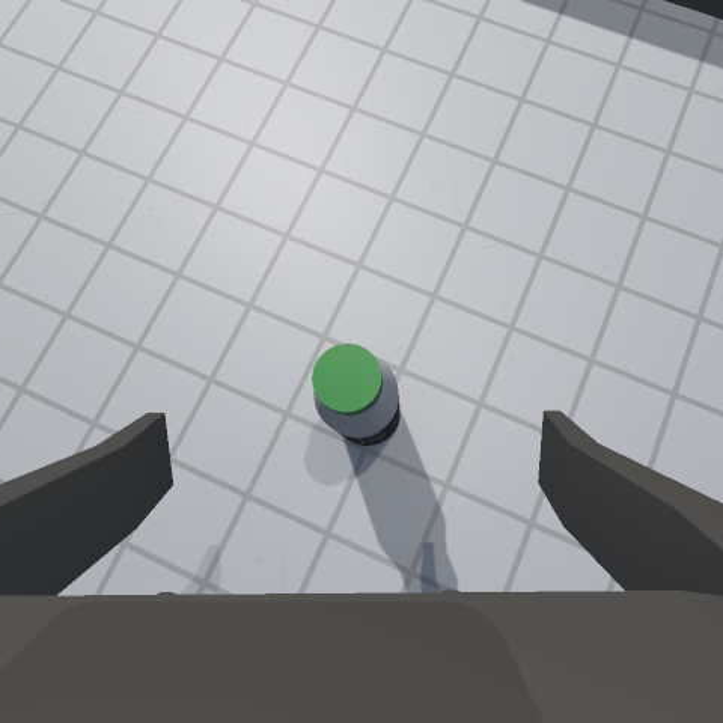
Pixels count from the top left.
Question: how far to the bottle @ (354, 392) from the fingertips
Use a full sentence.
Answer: The Euclidean distance from the gripper fingertips to the bottle @ (354, 392) is 3.1 in.

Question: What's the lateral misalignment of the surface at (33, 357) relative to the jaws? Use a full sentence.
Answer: The horizontal offset in the image from the tool tip to the surface at (33, 357) is 9.6 in to the left.

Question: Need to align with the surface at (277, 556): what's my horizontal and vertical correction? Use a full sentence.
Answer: Lining the jaws up with the surface at (277, 556) requires a translation of 2.5 in to the left and 5.8 in down.

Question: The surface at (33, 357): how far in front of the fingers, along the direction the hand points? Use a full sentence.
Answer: Counting only the direction the gripper points, the surface at (33, 357) is ahead of the jaw tips by 8.9 in.

